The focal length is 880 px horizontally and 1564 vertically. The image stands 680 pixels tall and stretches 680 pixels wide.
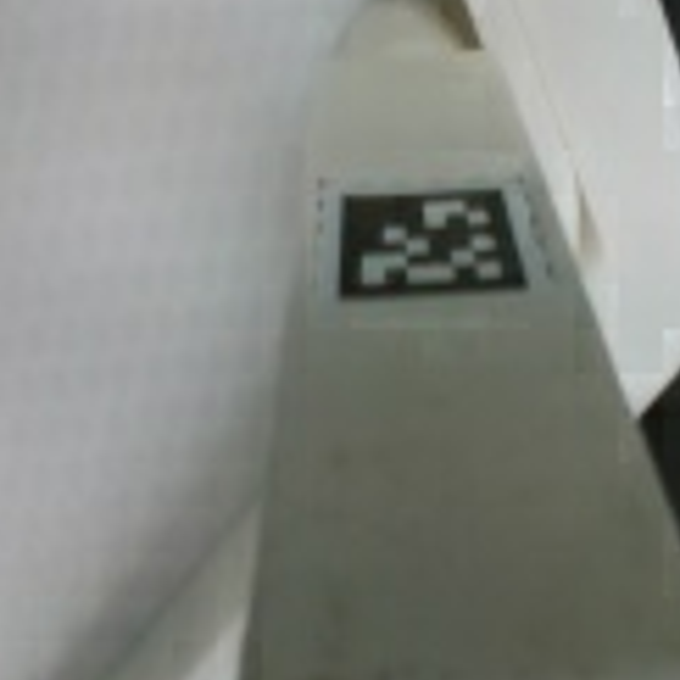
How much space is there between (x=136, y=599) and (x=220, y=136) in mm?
64

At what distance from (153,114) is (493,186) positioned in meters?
0.09

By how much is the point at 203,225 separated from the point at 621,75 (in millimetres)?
86

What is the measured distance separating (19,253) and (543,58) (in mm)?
109

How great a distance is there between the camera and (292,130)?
18.1 cm

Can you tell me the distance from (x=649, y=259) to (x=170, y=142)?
9.5 centimetres

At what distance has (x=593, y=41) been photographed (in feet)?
0.49

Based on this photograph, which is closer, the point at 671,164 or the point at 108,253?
the point at 671,164

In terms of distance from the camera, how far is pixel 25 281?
7.40 inches

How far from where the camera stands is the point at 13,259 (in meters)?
0.19

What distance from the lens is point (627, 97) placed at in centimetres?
15.2

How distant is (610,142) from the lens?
154mm

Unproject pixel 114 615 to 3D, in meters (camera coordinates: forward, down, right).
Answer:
(0.204, 0.035, -0.051)

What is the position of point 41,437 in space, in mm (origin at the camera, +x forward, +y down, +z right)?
(195, 12, -64)

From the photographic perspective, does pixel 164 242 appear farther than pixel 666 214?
Yes

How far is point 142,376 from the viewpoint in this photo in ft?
0.63

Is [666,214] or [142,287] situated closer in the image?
[666,214]

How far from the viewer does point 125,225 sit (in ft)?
0.61

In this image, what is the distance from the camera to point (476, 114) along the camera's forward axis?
12.9 cm

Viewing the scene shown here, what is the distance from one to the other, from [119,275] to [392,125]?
0.268 ft

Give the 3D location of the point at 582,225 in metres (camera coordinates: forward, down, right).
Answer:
(0.157, -0.012, 0.044)
